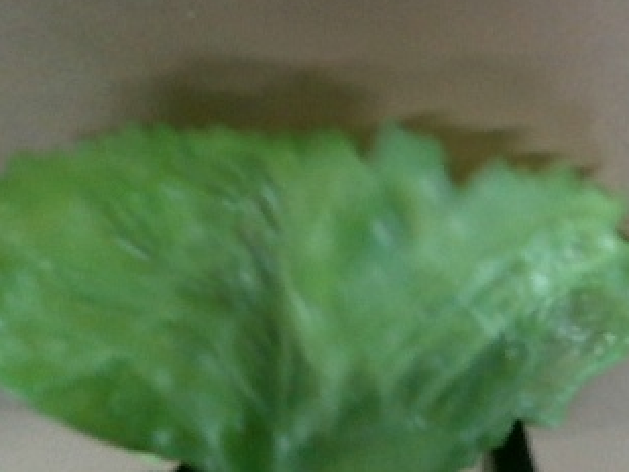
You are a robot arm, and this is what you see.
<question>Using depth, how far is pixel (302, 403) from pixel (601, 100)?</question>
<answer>About 0.058 m.</answer>
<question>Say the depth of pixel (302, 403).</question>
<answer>About 0.114 m from the camera.</answer>
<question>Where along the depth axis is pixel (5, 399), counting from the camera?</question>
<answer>Pixel (5, 399) sits about 0.172 m away.</answer>
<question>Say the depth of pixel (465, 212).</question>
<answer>Roughly 0.108 m from the viewpoint.</answer>
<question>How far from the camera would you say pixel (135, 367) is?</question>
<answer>About 0.114 m from the camera.</answer>
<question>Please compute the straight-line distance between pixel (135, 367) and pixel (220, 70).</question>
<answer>About 0.043 m.</answer>
